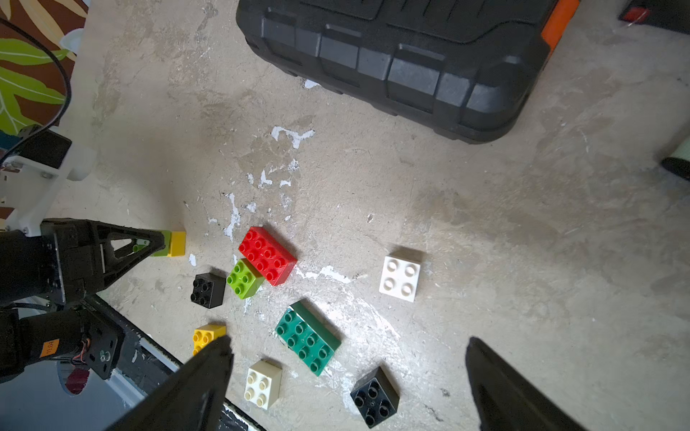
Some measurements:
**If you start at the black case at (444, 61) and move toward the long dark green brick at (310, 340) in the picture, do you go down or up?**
Down

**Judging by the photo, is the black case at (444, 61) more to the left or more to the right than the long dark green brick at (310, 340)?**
Right

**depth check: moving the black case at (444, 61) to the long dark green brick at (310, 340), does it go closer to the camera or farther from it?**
Farther

